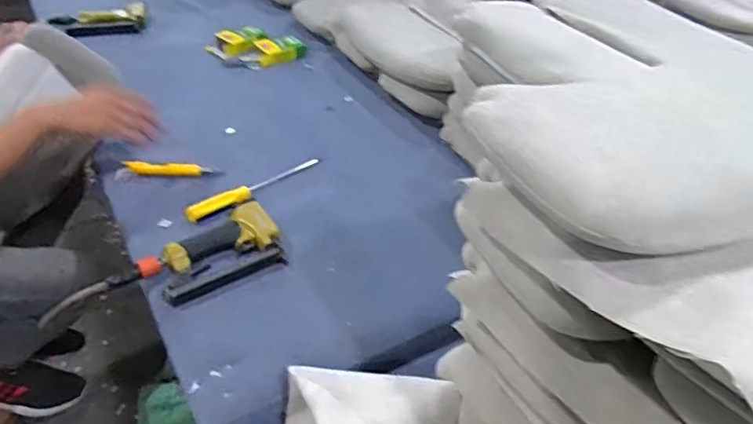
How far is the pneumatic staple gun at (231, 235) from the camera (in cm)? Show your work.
Opposite edges: (162, 294), (281, 247)
Actual size across the view ≈ 19.7 cm
Size in pixels = √((281 − 162)² + (294 − 247)²) = 128 px
Focal length ≈ 570 px
Distance = focal length × actual size / size in pixels = 570 × 19.7 / 128 = 87.7 cm
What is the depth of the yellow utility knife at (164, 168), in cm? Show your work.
Opposite edges: (125, 167), (220, 171)
Actual size across the view ≈ 17.3 cm
Size in pixels = √((220 − 125)² + (171 − 167)²) = 95 px
Distance = focal length × actual size / size in pixels = 570 × 17.3 / 95 = 103.8 cm
